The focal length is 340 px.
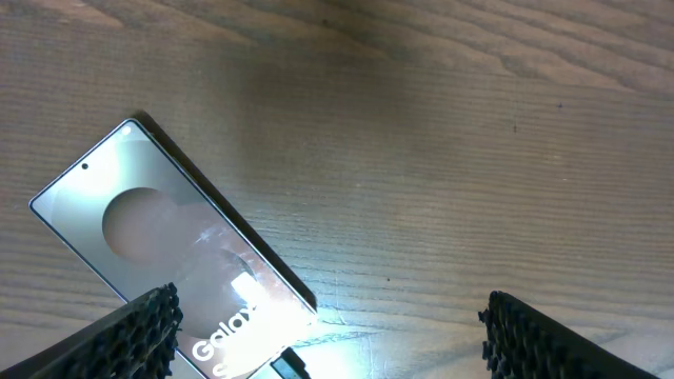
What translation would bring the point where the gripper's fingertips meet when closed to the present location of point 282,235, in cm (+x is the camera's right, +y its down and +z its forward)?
(-3.5, -0.5, 12.3)

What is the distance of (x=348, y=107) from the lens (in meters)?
0.221

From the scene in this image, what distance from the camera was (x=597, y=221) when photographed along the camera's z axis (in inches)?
9.89

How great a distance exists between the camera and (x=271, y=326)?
8.30 inches

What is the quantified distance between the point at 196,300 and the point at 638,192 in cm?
32.3

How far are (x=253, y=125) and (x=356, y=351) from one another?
162mm

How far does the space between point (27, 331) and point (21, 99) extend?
13.5cm

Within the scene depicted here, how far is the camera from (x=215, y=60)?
0.208m

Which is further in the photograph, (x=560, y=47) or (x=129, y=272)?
(x=560, y=47)

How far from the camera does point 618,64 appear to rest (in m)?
0.249

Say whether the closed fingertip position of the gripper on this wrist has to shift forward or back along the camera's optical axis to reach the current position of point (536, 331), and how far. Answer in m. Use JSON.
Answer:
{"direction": "back", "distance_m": 0.023}

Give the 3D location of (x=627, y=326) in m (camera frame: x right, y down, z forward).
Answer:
(0.220, 0.104, 0.259)

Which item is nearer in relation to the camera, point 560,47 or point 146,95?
point 146,95

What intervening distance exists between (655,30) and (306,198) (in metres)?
0.285

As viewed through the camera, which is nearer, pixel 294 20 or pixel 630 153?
pixel 294 20

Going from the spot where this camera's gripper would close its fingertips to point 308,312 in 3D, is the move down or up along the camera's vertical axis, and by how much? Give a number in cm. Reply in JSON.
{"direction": "down", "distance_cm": 4.2}

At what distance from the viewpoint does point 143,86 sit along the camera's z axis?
20.2 centimetres

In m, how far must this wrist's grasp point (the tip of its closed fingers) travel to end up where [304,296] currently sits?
0.133

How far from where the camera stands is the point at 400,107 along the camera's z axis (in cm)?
22.6

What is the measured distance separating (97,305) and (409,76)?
0.241 metres

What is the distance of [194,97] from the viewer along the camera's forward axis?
0.207 meters

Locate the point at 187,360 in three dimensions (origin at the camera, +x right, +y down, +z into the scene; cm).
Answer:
(-9.3, 10.4, 20.8)

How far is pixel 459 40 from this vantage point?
230mm

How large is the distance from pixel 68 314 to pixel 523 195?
30.3 centimetres

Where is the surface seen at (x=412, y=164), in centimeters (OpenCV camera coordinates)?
(4.8, -1.7, 22.9)
